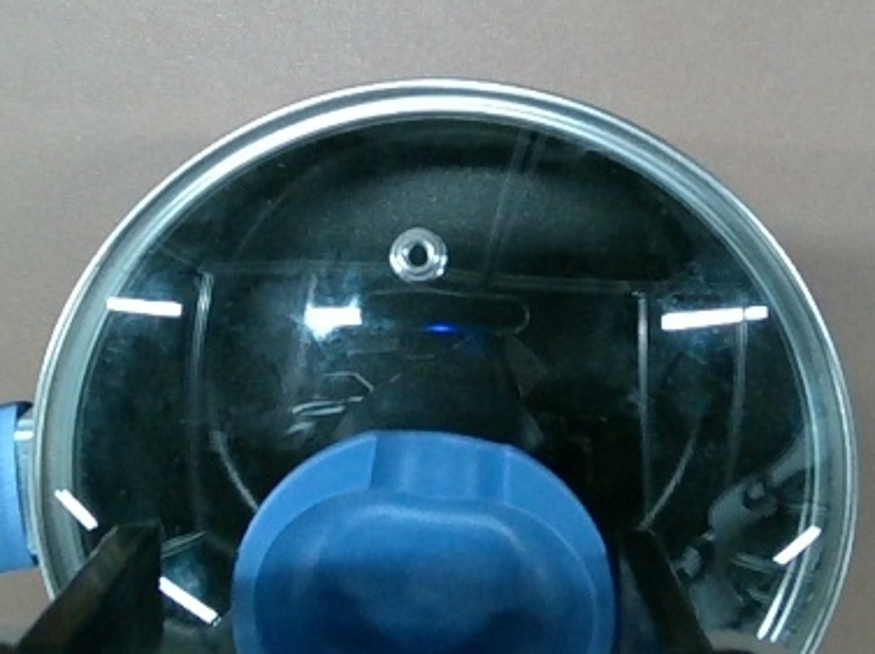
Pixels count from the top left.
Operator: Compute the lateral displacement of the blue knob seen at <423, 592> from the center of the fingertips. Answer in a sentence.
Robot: It comes to 8 millimetres right.
